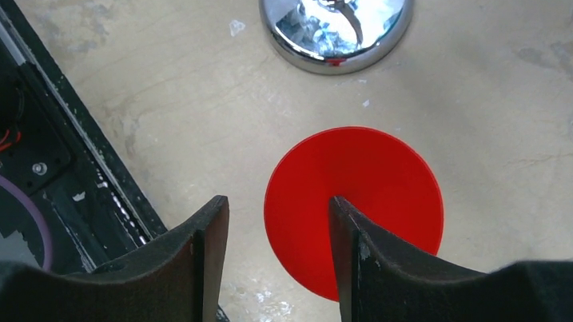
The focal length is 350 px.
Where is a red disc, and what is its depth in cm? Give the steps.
Position in the image: (368, 192)
Endpoints: (270, 243), (429, 168)
Size in pixels = √((429 - 270)² + (243 - 168)²) = 176 px
Actual size ≈ 8.1 cm
Depth = focal length · actual size / size in pixels = 350 · 8.1 / 176 = 16.1 cm
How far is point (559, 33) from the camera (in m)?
0.307
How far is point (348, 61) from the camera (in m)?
0.317
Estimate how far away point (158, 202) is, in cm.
35.2
